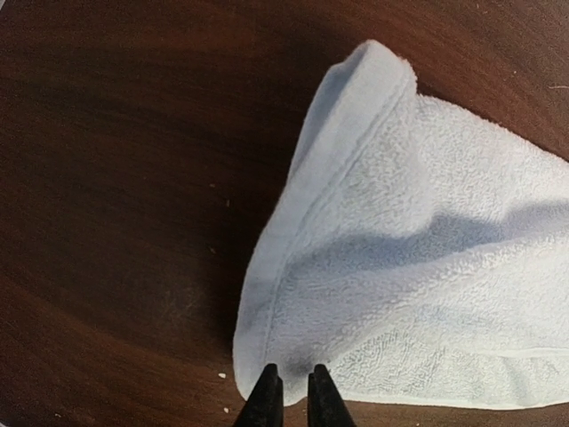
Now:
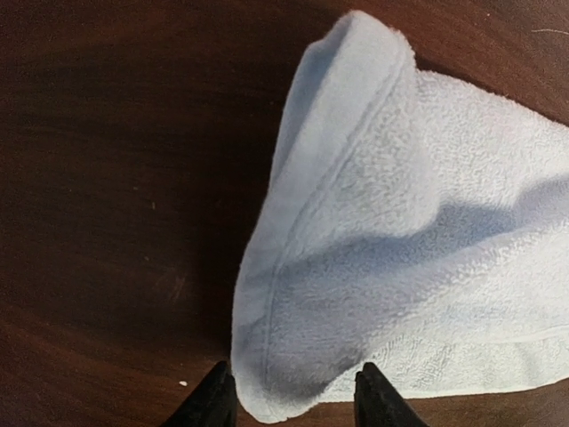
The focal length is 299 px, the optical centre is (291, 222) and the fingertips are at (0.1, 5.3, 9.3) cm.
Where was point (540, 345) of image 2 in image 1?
[528, 364]
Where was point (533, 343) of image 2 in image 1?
[521, 361]
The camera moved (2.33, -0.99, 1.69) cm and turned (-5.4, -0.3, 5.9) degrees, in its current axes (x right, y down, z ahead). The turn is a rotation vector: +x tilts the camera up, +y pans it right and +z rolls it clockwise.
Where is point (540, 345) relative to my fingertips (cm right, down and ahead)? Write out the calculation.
Same point in image 1: (528, 364)
Lens distortion: too large to triangulate
Depth by eye: about 13.7 cm
Right of the camera: about 16.3 cm
Down from the camera: about 8.0 cm
Offset = (right, down, depth) - fingertips = (16.3, 8.0, 13.7) - (0.1, 5.3, 9.3) = (16.2, 2.7, 4.4) cm
If I closed now, would that point be between the fingertips? no
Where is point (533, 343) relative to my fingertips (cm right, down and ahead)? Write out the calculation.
Same point in image 1: (521, 361)
Lens distortion: too large to triangulate
Depth by eye: about 13.5 cm
Right of the camera: about 15.2 cm
Down from the camera: about 7.6 cm
Offset = (right, down, depth) - fingertips = (15.2, 7.6, 13.5) - (0.1, 5.3, 9.3) = (15.1, 2.3, 4.2) cm
If I closed now, would that point be between the fingertips? no
